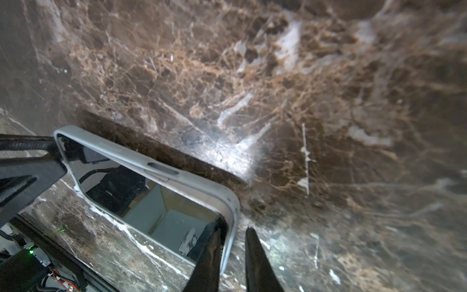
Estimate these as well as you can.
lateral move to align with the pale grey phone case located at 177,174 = 3.3 centimeters left
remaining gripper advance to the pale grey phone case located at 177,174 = 1.9 centimeters
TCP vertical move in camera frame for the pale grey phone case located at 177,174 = up
